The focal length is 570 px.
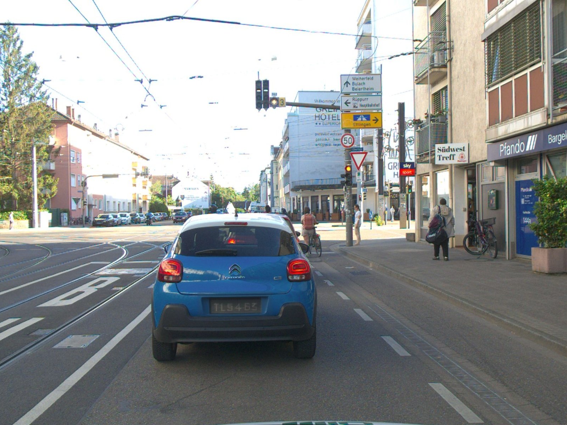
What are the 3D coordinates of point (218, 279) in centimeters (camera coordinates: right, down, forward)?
(-63, 62, 557)

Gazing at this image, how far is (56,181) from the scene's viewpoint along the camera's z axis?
60173 mm

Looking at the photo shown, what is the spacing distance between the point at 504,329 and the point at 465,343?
1012 mm

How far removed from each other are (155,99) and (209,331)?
1650cm

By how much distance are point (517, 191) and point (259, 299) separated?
11063 mm

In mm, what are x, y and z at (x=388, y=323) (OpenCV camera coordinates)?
(1468, 1478, 7971)

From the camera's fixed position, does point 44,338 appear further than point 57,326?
No

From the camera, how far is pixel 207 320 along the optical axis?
5.44m

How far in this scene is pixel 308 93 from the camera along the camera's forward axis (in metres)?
73.9

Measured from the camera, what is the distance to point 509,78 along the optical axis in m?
13.4

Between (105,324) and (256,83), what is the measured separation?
1638cm

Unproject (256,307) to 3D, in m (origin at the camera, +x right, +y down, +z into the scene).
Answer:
(-0.26, 0.88, 5.54)

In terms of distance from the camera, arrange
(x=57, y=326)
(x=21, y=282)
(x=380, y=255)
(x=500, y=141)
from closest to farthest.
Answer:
(x=57, y=326), (x=21, y=282), (x=500, y=141), (x=380, y=255)

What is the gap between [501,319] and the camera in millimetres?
7630

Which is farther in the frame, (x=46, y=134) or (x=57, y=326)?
(x=46, y=134)

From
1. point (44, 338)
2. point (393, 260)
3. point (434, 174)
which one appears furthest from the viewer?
point (434, 174)

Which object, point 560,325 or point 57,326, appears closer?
point 560,325

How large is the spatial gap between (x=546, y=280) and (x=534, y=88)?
168 inches

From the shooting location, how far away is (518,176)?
571 inches

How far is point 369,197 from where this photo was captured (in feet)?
221

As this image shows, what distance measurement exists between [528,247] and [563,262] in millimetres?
2866

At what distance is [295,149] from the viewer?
243 feet

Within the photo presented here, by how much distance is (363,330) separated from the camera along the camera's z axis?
24.6 feet
